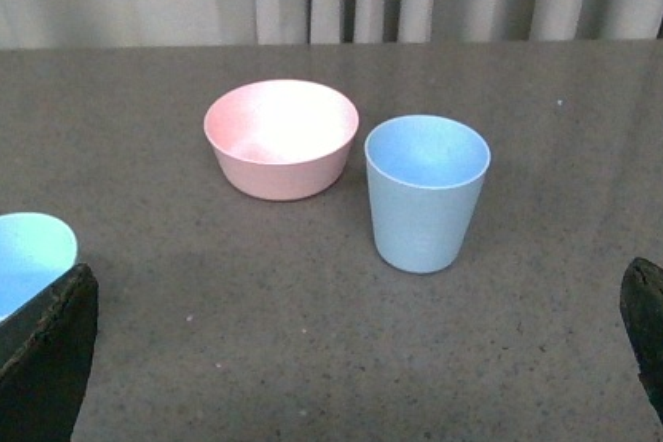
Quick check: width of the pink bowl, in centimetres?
approx. 11.3 cm
